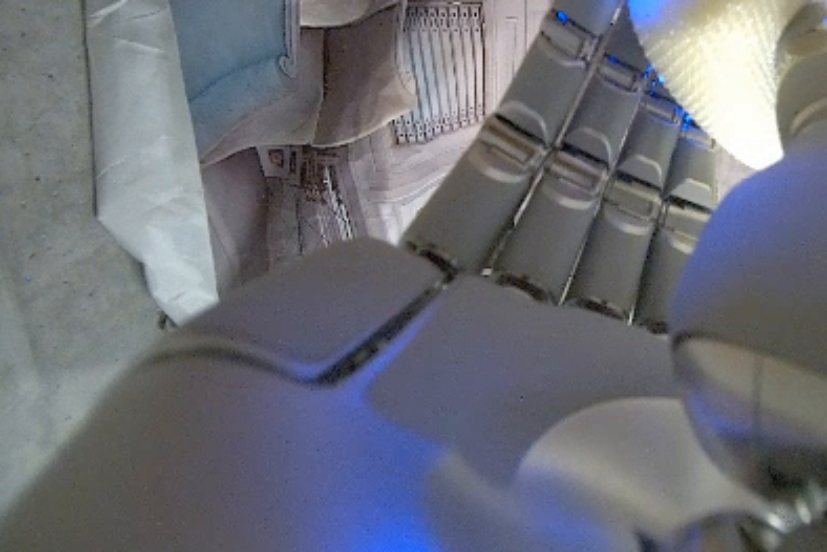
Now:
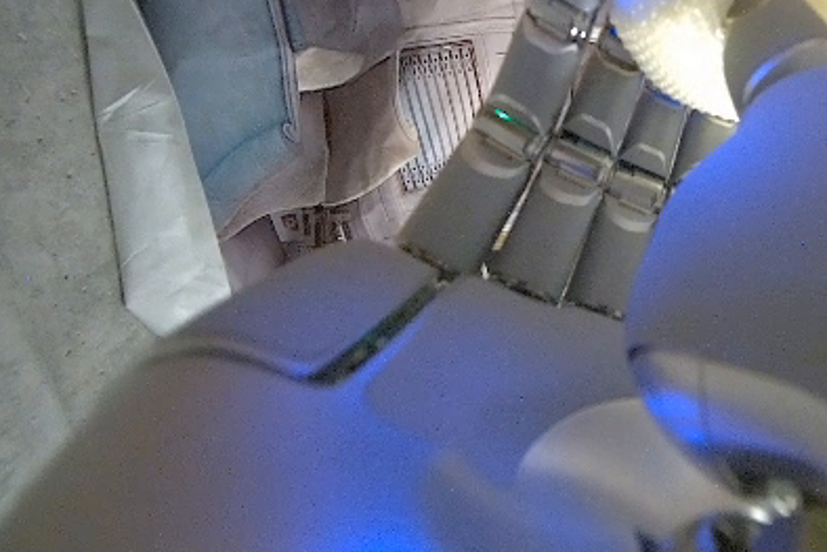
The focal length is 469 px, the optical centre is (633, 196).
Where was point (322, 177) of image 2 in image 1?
[313, 117]
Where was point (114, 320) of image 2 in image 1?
[83, 229]
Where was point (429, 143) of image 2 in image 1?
[426, 99]
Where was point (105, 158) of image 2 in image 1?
[91, 63]
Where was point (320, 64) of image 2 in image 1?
[324, 0]
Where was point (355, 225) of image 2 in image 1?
[342, 170]
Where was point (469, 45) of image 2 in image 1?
[479, 4]
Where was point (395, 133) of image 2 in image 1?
[393, 83]
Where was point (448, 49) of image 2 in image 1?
[457, 5]
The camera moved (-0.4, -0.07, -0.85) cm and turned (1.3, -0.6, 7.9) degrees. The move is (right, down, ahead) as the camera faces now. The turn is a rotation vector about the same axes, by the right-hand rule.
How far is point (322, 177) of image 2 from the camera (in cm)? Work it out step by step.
Same point in image 1: (313, 117)
Lens distortion: small
Corrected for the turn = (313, 117) rotated by (-1.3, 0.6, -7.9) degrees = (314, 172)
Shift in x = 314 − 322 = -8 px, too small to triangulate
Depth by eye ≈ 70.6 cm
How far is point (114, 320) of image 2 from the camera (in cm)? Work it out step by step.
Same point in image 1: (83, 229)
Lens distortion: small, but non-square pixels can throw off triangulation
Depth by eye ≈ 60.5 cm
